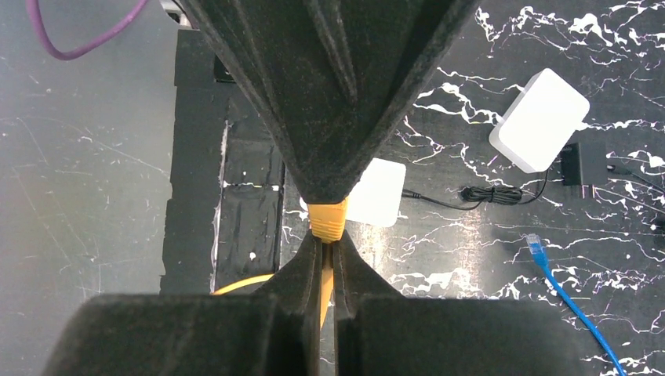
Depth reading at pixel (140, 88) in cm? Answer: 36.6
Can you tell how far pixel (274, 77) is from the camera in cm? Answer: 7.1
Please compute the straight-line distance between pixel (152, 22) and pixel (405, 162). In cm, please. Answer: 32.1
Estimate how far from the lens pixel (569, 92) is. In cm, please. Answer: 38.0
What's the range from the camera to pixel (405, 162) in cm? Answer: 38.6
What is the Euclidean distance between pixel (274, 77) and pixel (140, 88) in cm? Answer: 36.6
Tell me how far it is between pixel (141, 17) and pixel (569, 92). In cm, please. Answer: 48.4
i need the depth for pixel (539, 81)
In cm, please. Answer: 37.9
